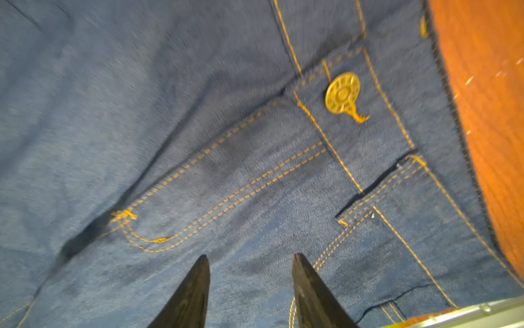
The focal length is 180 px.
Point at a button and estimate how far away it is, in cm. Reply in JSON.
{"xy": [342, 93], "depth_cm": 10.5}
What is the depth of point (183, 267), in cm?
16.4
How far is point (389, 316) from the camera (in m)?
0.155
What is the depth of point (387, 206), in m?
0.124
